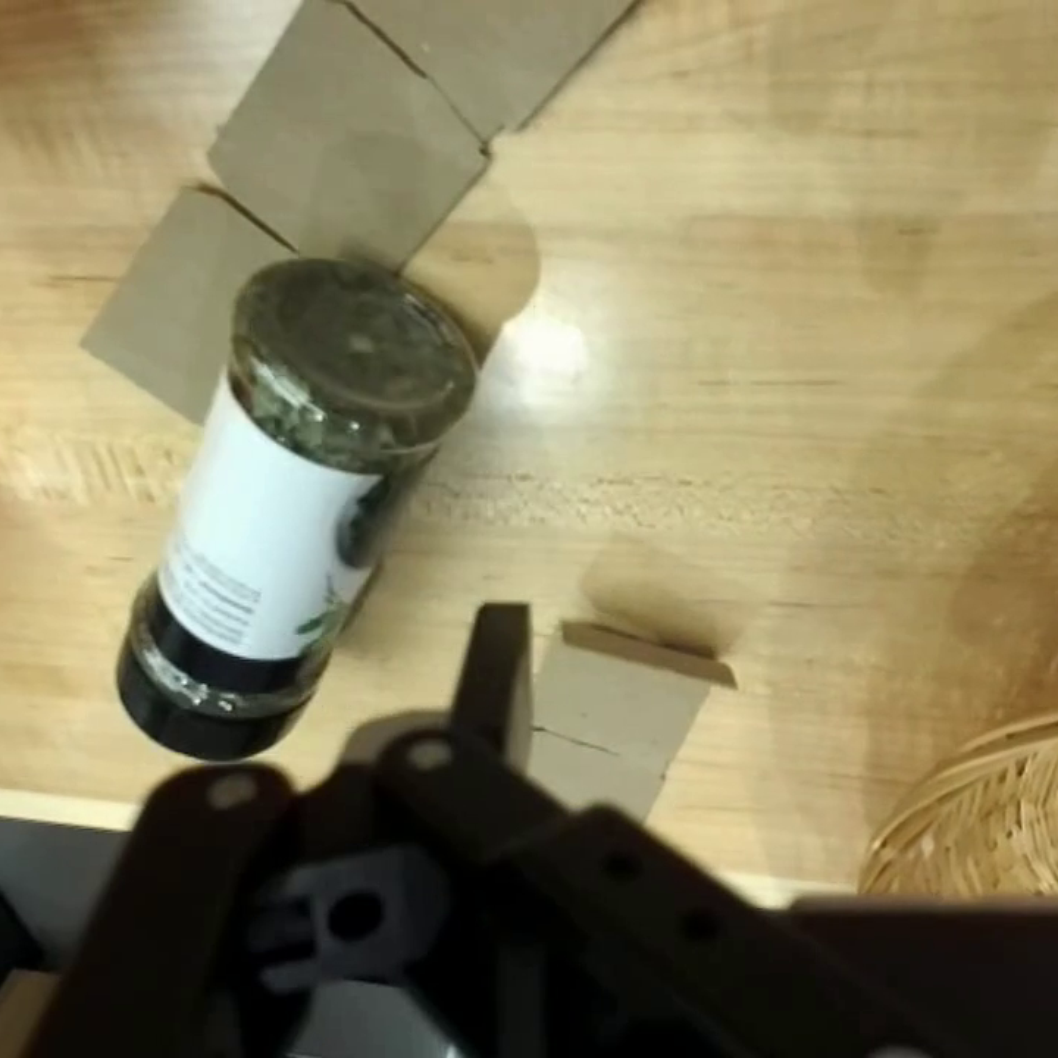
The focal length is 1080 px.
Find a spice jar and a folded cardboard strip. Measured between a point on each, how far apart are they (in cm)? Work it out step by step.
Spice jar: pixel (275, 515), depth ≈ 21.2 cm
Folded cardboard strip: pixel (347, 138), depth ≈ 21.5 cm
Gap across the image ≈ 7.6 cm
Depth gap = 21.5 - 21.2 = 0.3 cm
Distance = √(gap across the image² + depth gap²) = √(7.6² + 0.3²) = 7.6 cm
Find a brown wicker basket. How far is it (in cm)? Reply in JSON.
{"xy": [1011, 823], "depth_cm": 28.0}
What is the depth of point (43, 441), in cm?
28.6
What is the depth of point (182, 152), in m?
0.227
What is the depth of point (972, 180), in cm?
19.9
